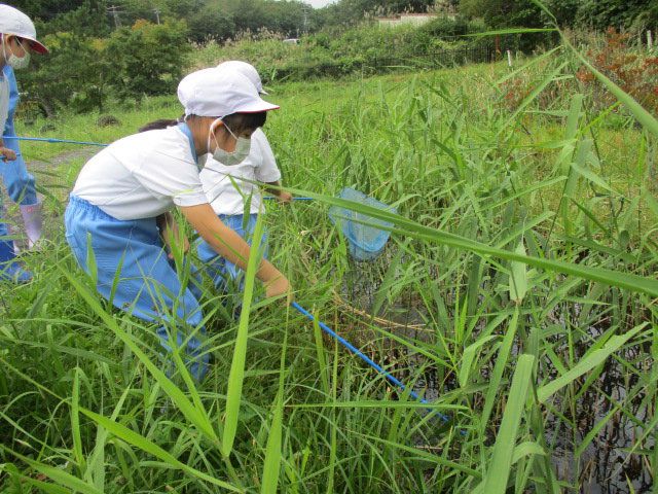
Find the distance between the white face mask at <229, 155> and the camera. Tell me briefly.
1.90m, roughly.
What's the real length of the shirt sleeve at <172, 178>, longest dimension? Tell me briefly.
Best guess, 0.19m.
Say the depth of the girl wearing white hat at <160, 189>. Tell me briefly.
Depth: 1.80m.
